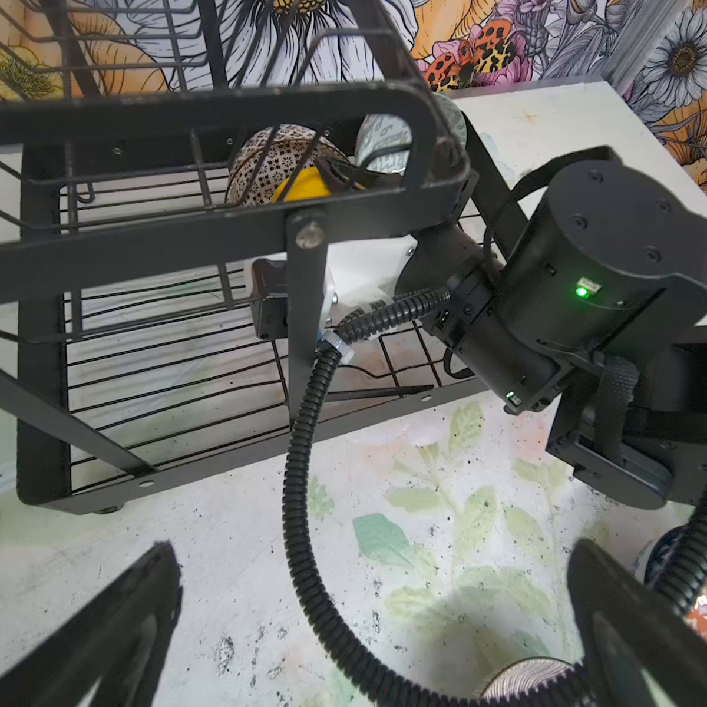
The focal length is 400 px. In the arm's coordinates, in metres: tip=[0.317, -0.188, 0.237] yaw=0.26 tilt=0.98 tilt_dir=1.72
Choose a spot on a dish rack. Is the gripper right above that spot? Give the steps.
Dish rack: at (148, 393)
Going straight down, the gripper lands at: (320, 574)
Error right in the image ≈ -0.142 m
Error up in the image ≈ 0.119 m
Image right, in the arm's axes = (cos(yaw), sin(yaw)) = (cos(0.26), sin(0.26)) = (0.966, 0.257)
Image up, in the arm's axes = (-sin(yaw), cos(yaw)) = (-0.257, 0.966)
Move = error right * image right + error up * image up = -0.142 * (0.966, 0.257) + 0.119 * (-0.257, 0.966) = (-0.168, 0.078) m
New position = tip + move = (0.317, -0.188) + (-0.168, 0.078) = (0.149, -0.110) m
Distance to move = sqrt((-0.168)^2 + 0.078^2) = 0.185 m
Lined up (within 0.02 m)? 0.185 >= 0.02, so no
